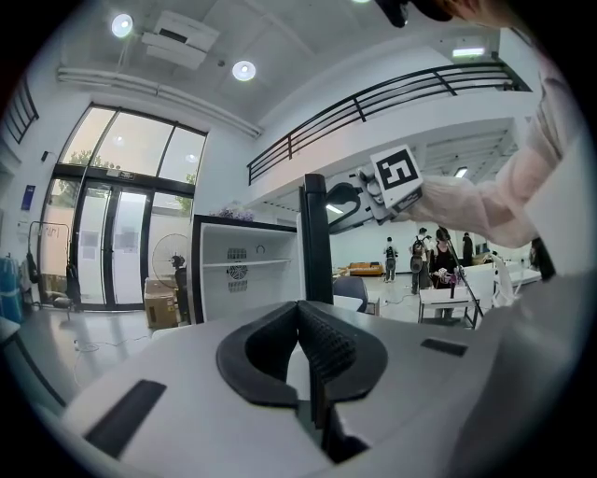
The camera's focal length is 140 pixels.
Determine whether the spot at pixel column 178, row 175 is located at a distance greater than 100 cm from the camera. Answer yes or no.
Yes.
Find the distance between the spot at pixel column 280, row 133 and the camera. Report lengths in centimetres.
Approximately 316.4 cm.
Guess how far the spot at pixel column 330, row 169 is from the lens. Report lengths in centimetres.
Approximately 215.5 cm.
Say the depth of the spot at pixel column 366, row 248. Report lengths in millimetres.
Approximately 6395 mm.
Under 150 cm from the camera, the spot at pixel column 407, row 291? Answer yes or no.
No.
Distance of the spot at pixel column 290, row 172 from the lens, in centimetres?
Approximately 255.2 cm.
